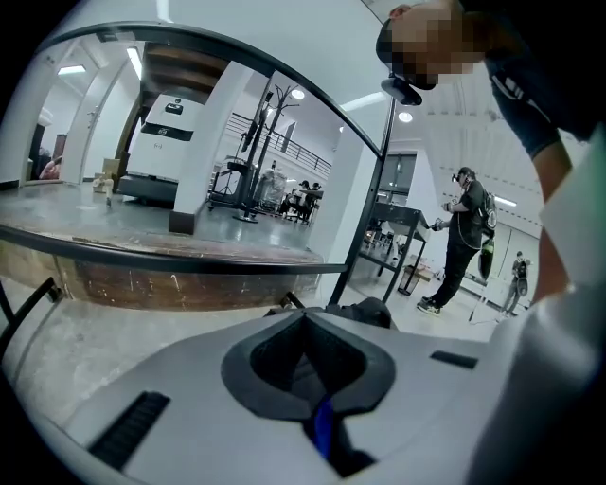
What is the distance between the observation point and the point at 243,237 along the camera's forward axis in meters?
0.859

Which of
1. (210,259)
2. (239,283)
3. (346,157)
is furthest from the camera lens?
(346,157)

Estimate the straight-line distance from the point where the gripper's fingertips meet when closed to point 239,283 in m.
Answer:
0.589

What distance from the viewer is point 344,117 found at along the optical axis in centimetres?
28.7

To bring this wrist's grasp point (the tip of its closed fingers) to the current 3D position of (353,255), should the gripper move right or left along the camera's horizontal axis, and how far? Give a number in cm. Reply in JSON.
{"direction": "right", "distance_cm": 16.8}

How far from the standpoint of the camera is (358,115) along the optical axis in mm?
327

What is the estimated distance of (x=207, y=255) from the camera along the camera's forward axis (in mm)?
493

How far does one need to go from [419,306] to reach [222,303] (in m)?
1.670

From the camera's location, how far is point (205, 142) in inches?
20.37

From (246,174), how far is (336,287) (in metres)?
1.884

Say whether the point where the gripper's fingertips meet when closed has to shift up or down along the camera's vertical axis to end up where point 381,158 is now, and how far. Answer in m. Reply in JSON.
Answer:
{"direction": "up", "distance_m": 0.352}

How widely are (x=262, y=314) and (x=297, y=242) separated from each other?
1.990 feet

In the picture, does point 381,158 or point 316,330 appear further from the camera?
point 381,158

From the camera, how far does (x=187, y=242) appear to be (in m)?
0.512

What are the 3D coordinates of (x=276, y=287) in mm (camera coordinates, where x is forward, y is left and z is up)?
(723, 147, -236)

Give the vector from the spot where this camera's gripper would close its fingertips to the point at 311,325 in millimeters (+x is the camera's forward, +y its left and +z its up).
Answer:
(-21, 3, -3)

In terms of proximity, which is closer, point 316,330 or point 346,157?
point 316,330

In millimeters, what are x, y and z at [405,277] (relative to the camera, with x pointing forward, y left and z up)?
(1567, -1286, -438)

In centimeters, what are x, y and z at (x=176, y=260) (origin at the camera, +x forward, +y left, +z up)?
(20.0, 22.1, -3.0)

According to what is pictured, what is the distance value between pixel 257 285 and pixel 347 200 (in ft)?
2.279

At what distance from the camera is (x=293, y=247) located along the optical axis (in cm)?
94.0

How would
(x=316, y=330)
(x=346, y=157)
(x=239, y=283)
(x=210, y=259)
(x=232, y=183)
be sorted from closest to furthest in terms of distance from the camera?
(x=316, y=330) → (x=210, y=259) → (x=239, y=283) → (x=346, y=157) → (x=232, y=183)

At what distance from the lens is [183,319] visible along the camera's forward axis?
0.454m

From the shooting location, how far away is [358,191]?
2.773ft

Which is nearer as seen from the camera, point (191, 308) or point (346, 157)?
point (191, 308)

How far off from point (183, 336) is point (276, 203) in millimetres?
3130

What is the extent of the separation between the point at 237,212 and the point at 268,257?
1.318m
